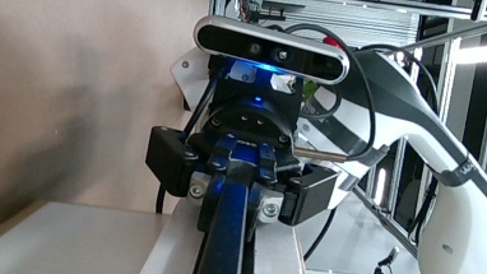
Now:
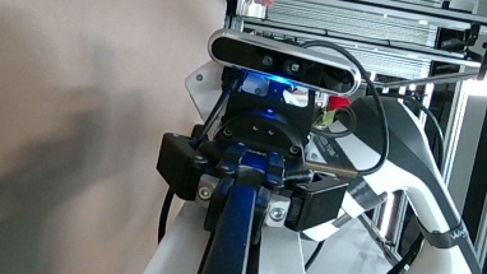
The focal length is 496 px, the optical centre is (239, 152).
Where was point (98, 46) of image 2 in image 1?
out of view
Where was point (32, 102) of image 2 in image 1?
out of view
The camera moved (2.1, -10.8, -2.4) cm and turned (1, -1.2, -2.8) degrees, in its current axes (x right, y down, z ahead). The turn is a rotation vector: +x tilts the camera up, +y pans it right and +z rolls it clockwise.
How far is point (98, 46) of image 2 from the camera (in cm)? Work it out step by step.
Match in image 1: out of view, so can't triangulate
Estimated depth ~ 47.0 cm
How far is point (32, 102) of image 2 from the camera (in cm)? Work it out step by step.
Match in image 1: out of view, so can't triangulate
Estimated depth ~ 35.3 cm
